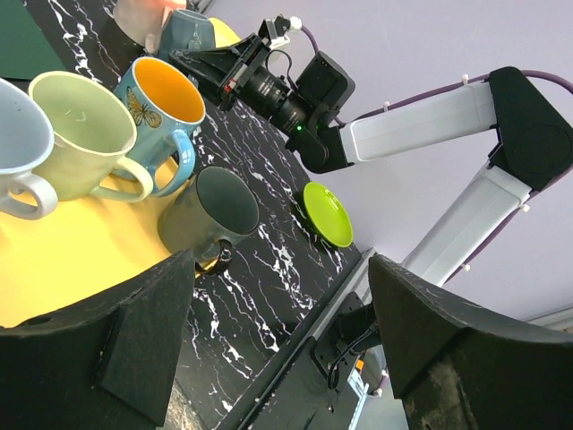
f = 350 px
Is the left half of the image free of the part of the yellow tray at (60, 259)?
No

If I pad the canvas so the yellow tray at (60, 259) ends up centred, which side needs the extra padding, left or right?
Left

